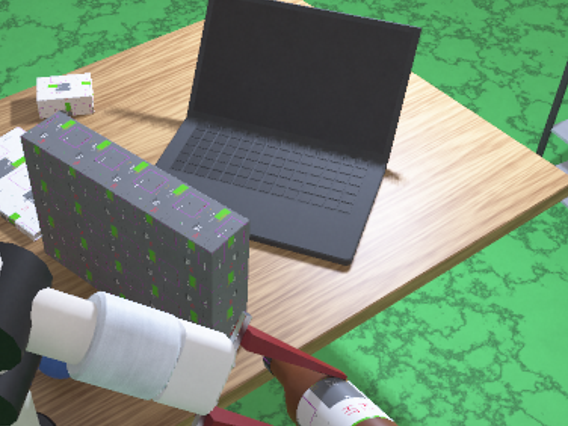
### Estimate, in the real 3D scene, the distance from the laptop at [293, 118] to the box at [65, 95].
0.35 m

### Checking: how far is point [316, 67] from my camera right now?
It's 1.25 m away.

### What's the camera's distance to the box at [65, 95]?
About 1.29 m from the camera.

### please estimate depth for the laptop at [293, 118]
About 1.27 m from the camera.

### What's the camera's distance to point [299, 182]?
The depth is 1.21 m.

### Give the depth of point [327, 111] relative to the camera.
Close to 1.26 m.

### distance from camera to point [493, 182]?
1.25 m, roughly.

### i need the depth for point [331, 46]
Close to 1.24 m.

